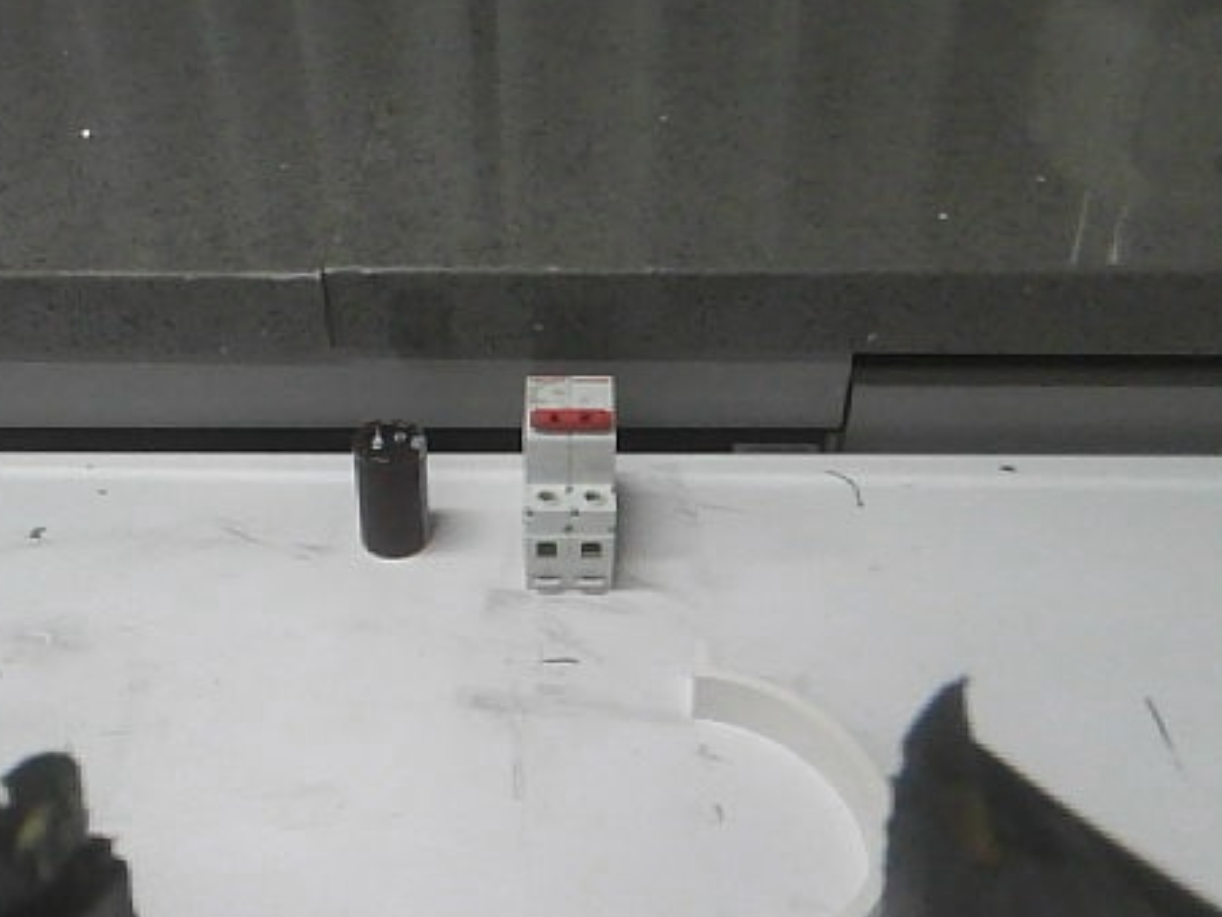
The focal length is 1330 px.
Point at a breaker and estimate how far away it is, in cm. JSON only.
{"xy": [571, 409], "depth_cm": 50.9}
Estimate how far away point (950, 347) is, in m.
0.556
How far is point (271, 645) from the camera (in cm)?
51.4
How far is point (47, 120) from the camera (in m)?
0.704
